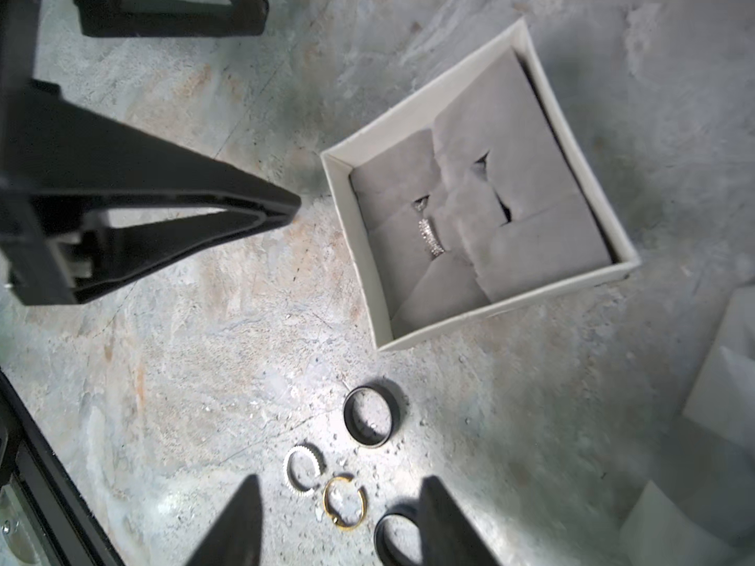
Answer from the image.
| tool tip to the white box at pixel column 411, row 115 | 11.6 cm |
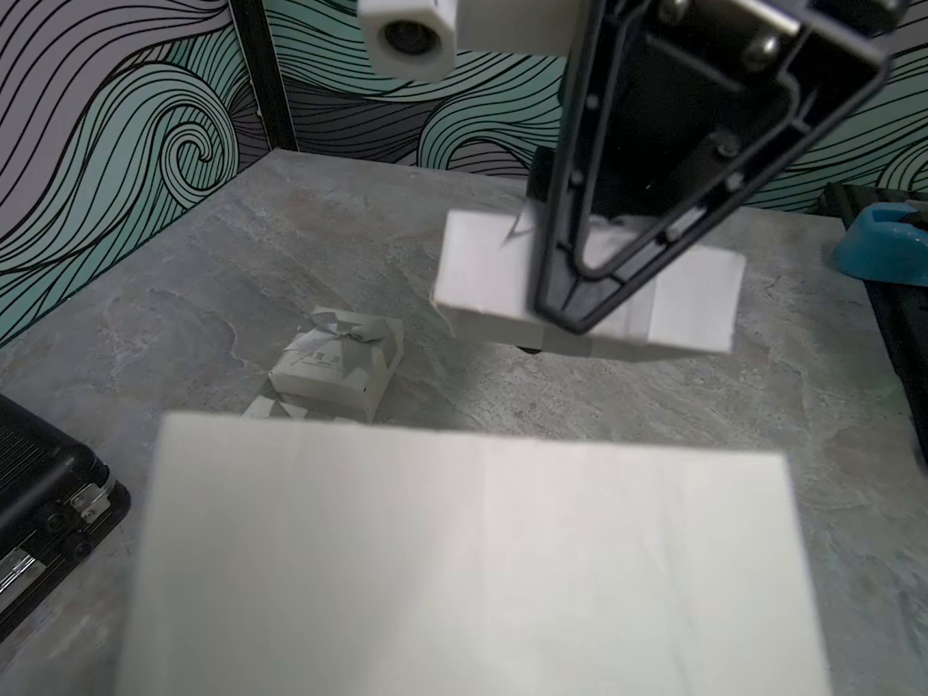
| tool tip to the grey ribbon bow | 25.5 cm |
